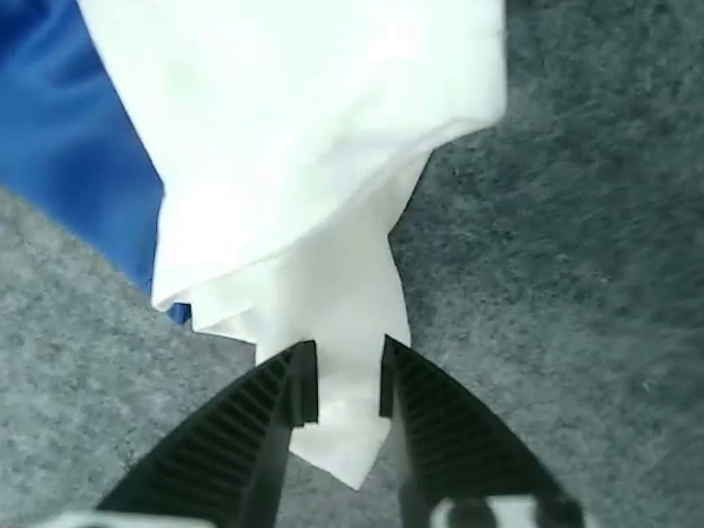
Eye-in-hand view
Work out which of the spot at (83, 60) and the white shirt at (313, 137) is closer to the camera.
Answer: white shirt at (313, 137)
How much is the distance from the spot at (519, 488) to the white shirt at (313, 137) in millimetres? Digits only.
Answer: 65
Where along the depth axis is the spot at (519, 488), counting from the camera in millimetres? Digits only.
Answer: 82
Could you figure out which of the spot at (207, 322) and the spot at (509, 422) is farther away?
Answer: spot at (509, 422)
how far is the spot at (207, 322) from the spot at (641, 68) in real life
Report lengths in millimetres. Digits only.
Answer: 131
